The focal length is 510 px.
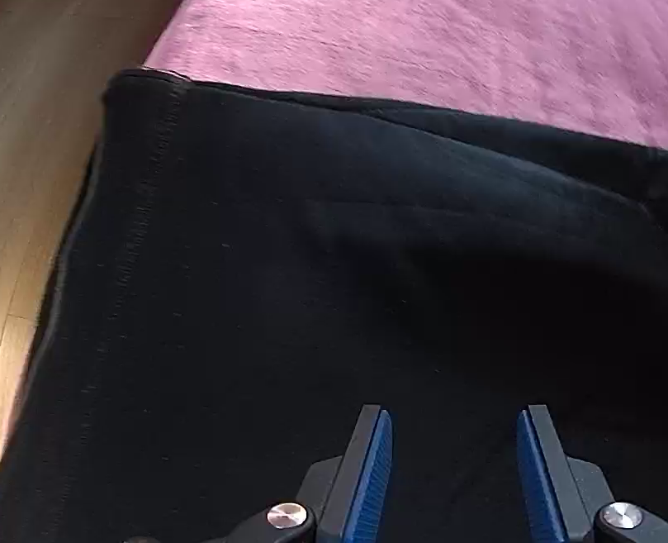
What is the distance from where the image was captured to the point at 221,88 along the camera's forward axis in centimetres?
21.8

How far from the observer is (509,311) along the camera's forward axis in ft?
0.65

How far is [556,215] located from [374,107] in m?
0.10

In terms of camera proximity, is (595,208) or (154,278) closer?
(154,278)

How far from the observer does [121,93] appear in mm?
209

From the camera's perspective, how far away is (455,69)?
0.962ft

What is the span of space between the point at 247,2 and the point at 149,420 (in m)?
0.26

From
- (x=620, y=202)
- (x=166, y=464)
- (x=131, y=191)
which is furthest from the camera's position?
(x=620, y=202)

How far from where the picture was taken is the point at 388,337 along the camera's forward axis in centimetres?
18.6

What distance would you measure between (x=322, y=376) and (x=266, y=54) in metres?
0.19

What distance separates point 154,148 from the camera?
201 mm

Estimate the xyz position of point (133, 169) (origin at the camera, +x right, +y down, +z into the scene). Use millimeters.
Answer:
(-85, -42, 197)

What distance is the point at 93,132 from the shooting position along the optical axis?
0.80m

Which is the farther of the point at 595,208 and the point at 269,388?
the point at 595,208

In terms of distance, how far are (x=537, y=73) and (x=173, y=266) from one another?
0.27m

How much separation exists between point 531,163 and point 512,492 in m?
0.16

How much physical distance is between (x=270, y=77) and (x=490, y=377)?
0.644 ft

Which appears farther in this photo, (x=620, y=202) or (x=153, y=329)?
(x=620, y=202)

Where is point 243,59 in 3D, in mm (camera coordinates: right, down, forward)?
(-57, -120, 272)

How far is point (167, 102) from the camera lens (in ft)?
0.68

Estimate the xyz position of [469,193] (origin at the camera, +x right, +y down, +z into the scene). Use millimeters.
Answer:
(57, -34, 210)

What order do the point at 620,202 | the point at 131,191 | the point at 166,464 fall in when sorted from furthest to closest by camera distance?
the point at 620,202 > the point at 131,191 > the point at 166,464

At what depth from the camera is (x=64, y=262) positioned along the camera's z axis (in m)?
0.18
